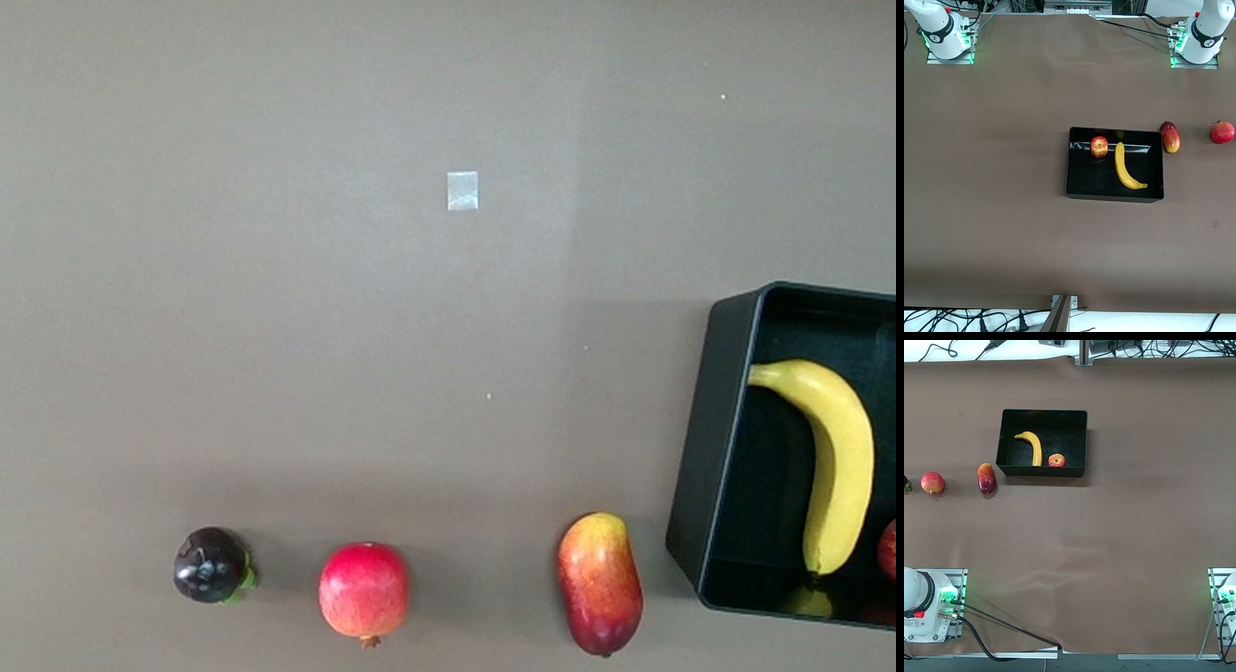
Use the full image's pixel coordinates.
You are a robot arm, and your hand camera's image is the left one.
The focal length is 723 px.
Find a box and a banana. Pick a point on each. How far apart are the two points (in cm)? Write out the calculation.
Box: pixel (707, 455), depth: about 55.8 cm
Banana: pixel (835, 463), depth: about 58.0 cm
Gap in the image plane: about 11.5 cm
Depth gap = 58.0 - 55.8 = 2.2 cm
Straight-line distance = sqrt(gap in the image plane^2 + depth gap^2) = sqrt(11.5^2 + 2.2^2) = 11.7 cm
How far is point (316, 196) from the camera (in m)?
0.582
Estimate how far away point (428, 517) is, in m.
0.629
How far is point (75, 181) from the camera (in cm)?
58.7
